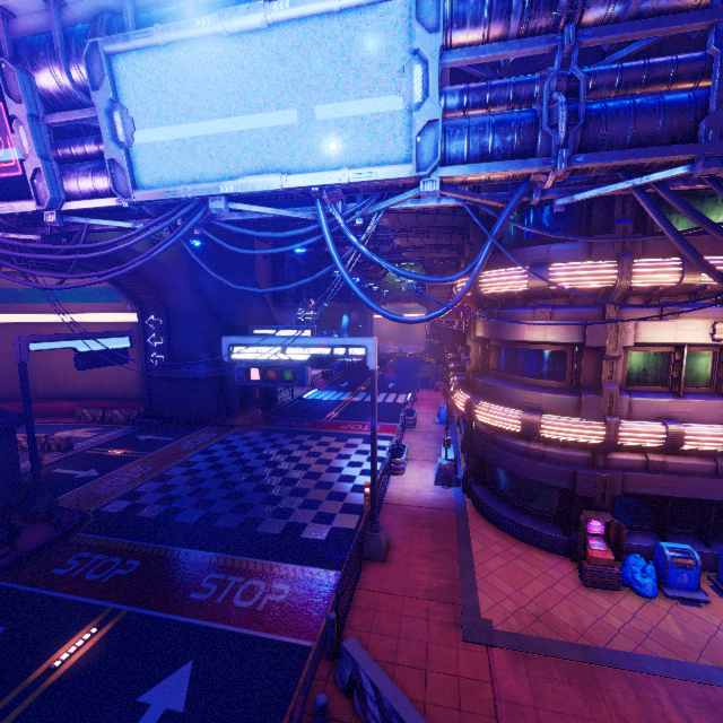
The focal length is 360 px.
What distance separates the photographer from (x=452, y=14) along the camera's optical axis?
6.89 m

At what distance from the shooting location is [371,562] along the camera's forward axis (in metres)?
11.7

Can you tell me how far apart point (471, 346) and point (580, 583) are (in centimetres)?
874

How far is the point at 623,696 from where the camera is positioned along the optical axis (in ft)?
24.7

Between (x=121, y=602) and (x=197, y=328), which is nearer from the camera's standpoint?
(x=121, y=602)

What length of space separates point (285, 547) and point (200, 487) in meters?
6.80

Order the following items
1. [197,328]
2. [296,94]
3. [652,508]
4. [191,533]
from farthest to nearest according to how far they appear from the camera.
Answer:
[197,328]
[191,533]
[652,508]
[296,94]

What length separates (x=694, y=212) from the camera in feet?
25.0

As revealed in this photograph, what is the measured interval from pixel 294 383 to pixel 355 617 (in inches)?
266

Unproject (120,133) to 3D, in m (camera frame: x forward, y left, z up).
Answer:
(7.96, 5.31, 5.01)

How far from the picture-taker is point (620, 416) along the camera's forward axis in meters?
11.0

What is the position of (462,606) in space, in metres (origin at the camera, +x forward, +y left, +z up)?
(9.87, -2.76, -6.68)

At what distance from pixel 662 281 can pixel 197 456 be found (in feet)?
74.0

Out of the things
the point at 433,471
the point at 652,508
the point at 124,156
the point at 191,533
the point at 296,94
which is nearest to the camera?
the point at 296,94

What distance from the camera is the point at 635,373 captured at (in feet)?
37.8

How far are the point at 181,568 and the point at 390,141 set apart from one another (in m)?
13.6

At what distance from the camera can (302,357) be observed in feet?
38.6

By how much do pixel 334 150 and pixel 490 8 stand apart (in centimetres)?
383

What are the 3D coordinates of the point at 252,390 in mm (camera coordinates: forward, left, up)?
(28156, 8491, -2244)

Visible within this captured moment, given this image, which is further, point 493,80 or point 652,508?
point 652,508

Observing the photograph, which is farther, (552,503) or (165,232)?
(552,503)

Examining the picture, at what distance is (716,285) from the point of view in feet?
32.9

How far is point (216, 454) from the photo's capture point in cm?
2148
